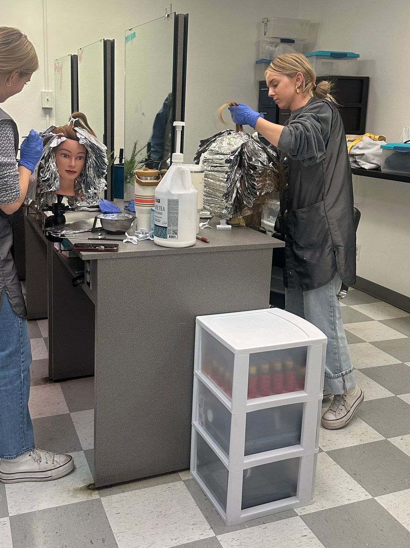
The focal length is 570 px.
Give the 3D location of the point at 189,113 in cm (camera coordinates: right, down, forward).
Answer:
(-14, -137, 481)

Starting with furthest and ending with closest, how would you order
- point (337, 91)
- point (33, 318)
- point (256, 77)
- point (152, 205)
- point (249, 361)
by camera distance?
point (256, 77), point (337, 91), point (33, 318), point (152, 205), point (249, 361)

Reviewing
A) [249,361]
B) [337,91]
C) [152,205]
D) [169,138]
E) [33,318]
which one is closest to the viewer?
[249,361]

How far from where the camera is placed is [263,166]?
2.11 metres

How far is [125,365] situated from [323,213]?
3.13 ft

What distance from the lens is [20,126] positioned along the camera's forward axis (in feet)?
14.6

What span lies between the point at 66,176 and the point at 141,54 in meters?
1.17

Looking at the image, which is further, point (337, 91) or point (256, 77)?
point (256, 77)

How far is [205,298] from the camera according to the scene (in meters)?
1.91

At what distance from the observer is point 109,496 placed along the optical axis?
193cm

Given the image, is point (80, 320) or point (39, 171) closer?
point (39, 171)

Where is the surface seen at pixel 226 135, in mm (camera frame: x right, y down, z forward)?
(82, -539, 2208)

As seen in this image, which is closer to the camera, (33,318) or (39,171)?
(39,171)

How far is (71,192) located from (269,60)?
3119 mm

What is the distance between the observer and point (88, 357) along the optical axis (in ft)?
8.96

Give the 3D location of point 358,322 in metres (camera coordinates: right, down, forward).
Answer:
(0.97, 0.30, 3.70)

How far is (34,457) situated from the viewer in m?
1.99

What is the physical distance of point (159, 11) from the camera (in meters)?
4.54

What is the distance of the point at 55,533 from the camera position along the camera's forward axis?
5.75 ft

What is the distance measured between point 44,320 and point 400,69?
287 centimetres

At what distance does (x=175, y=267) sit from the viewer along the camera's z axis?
1.83 metres

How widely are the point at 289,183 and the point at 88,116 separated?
1.78 metres

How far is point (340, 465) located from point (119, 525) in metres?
0.85
